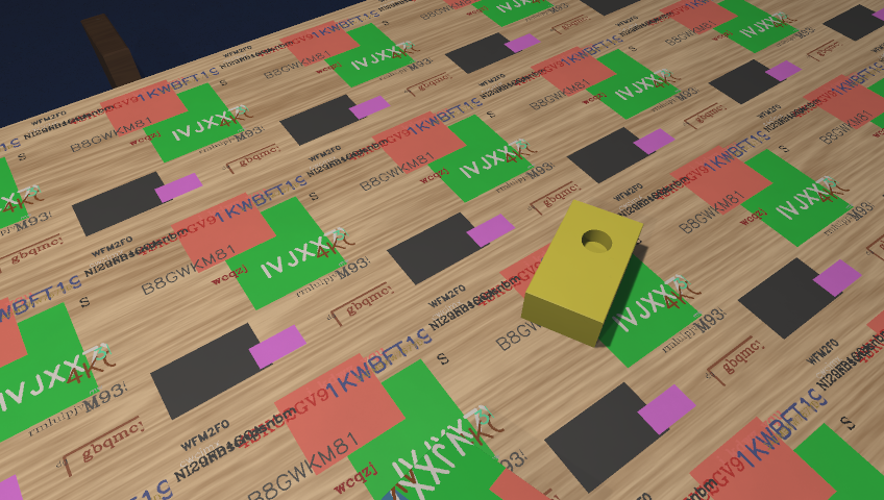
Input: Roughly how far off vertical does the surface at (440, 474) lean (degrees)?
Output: 70
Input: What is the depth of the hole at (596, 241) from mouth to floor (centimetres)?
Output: 1.3
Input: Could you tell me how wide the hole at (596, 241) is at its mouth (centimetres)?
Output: 2.1
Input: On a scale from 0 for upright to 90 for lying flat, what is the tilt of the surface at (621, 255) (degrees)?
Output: 90
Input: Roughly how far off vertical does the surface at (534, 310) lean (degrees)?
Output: 0
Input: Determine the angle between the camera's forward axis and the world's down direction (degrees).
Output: 39
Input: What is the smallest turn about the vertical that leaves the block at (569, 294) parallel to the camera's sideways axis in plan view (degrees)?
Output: 63
